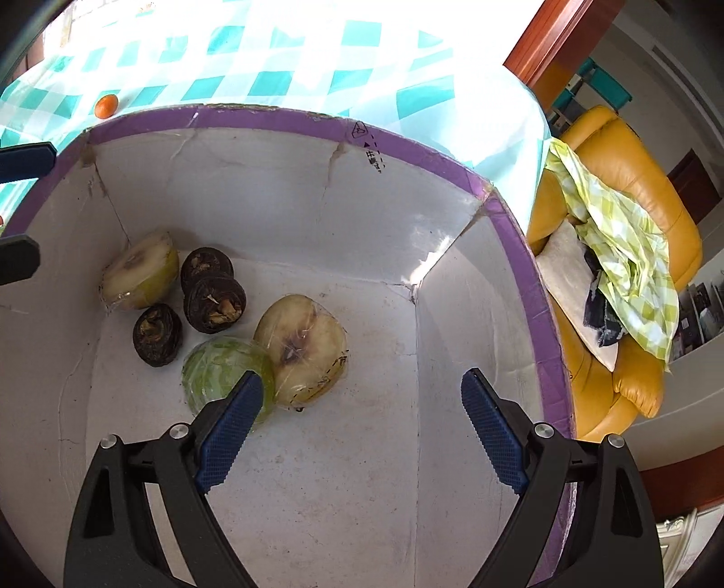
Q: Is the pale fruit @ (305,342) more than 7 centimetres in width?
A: Nope
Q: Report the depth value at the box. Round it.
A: The scene depth at the box is 15 centimetres.
